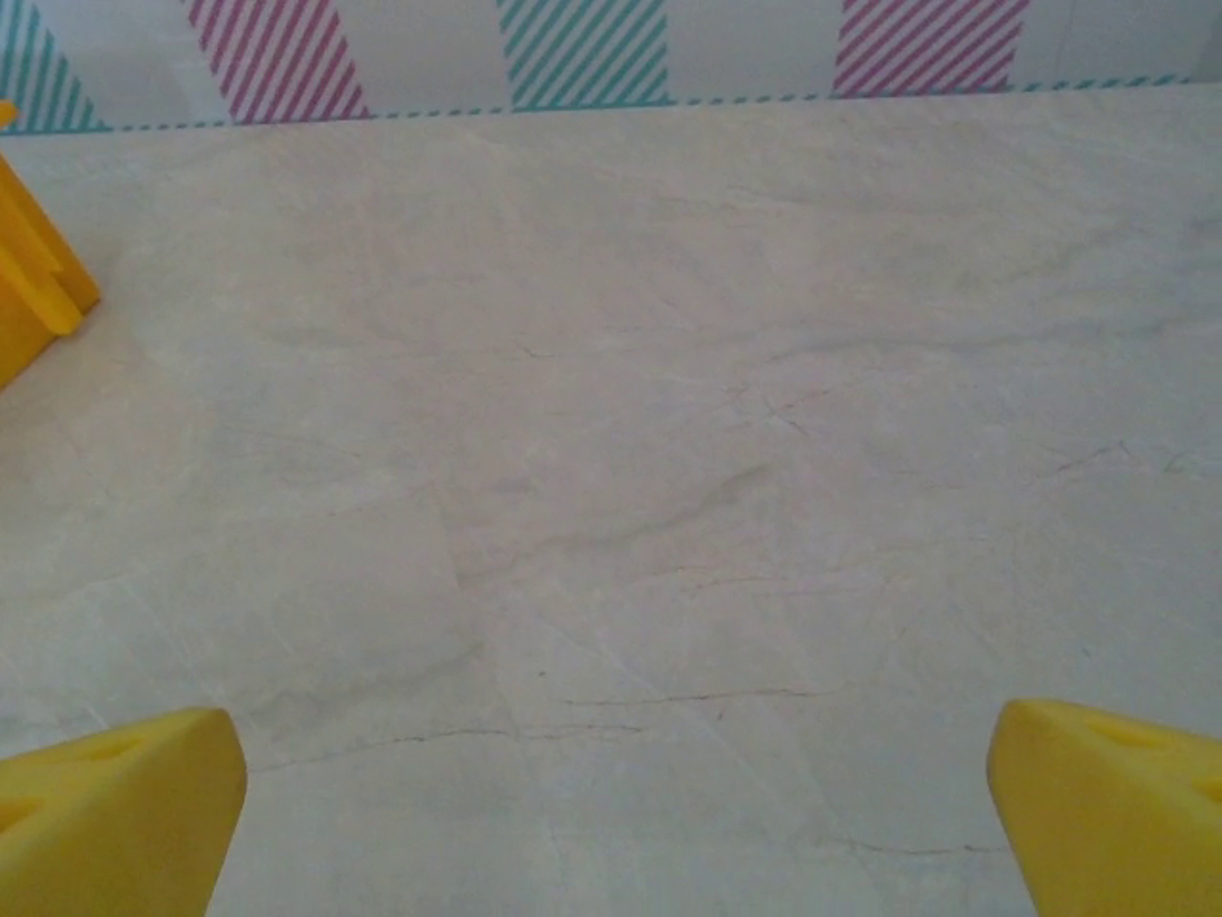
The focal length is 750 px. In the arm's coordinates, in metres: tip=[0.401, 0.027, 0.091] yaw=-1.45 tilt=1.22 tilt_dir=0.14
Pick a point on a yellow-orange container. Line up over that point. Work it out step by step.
Yellow-orange container: pixel (48, 291)
Going straight down, the gripper lands at: (642, 903)
Gap right in the image ≈ -0.215 m
Gap up in the image ≈ 0.202 m
Image right, in the arm's axes = (cos(yaw), sin(yaw)) = (cos(-1.45), sin(-1.45)) = (0.121, -0.993)
Image up, in the arm's axes = (-sin(yaw), cos(yaw)) = (0.993, 0.121)
Move = gap right * image right + gap up * image up = -0.215 * (0.121, -0.993) + 0.202 * (0.993, 0.121) = (0.175, 0.238) m
New position = tip + move = (0.401, 0.027) + (0.175, 0.238) = (0.576, 0.265) m
Length of the move = sqrt(0.175^2 + 0.238^2) = 0.295 m
Lined up already (within 0.02 m)? 0.295 >= 0.02, so no
